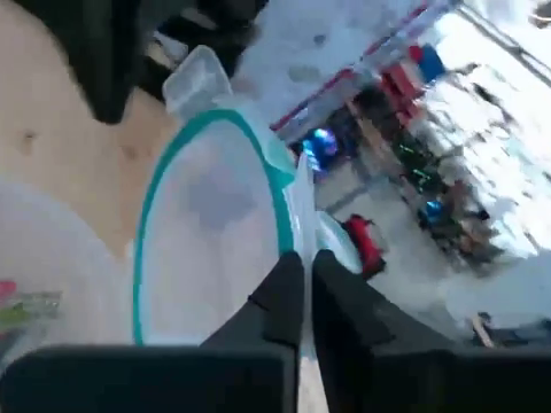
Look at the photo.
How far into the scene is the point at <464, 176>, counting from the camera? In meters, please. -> From where the picture was taken, the point at <464, 176> is about 3.27 meters away.
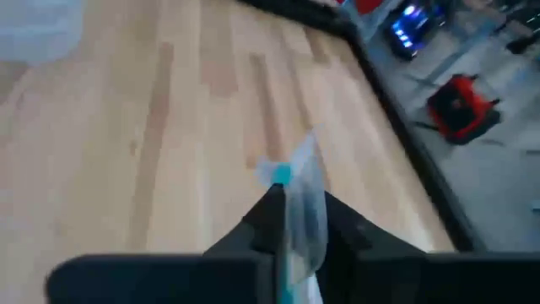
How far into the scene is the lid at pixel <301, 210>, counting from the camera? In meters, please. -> From where the picture was taken, the lid at pixel <301, 210> is about 0.09 meters away.
